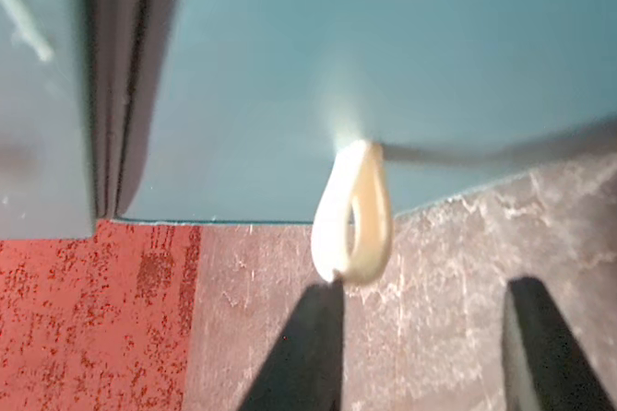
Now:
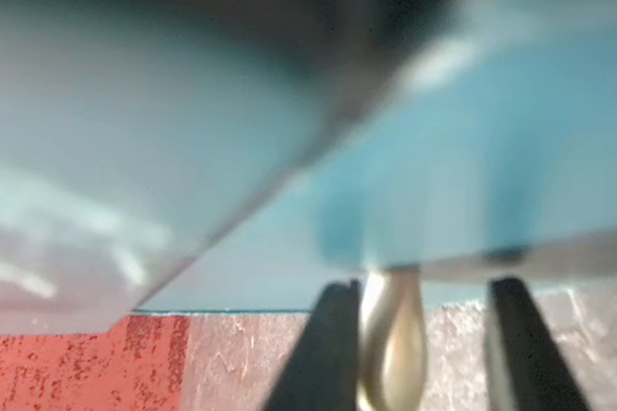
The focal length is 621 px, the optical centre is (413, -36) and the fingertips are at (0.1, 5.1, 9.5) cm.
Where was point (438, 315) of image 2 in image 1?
[415, 214]
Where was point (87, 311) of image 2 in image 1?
[46, 173]
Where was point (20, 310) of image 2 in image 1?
out of view
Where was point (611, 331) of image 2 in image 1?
[564, 195]
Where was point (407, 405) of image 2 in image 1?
[371, 264]
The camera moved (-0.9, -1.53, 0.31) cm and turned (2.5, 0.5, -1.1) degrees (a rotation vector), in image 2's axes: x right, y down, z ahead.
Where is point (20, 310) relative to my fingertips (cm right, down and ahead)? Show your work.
In image 1: out of view, so can't triangulate
Depth ≈ 9.8 cm
Right of the camera ≈ -6.2 cm
Down from the camera ≈ 5.1 cm
From the fingertips = (right, down, depth) - fingertips = (-6.2, 5.1, 9.8) - (0.1, 5.1, 9.5) = (-6.3, 0.0, 0.3) cm
Between the fingers? no
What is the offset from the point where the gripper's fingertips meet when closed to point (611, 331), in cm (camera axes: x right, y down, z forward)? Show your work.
In image 1: (564, 195)
Lens distortion: small, but non-square pixels can throw off triangulation
Depth ≈ 11.0 cm
Right of the camera ≈ 3.5 cm
Down from the camera ≈ 6.1 cm
From the fingertips = (right, down, depth) - fingertips = (3.5, 6.1, 11.0) - (0.1, 5.1, 9.5) = (3.4, 1.0, 1.5) cm
Between the fingers? maybe
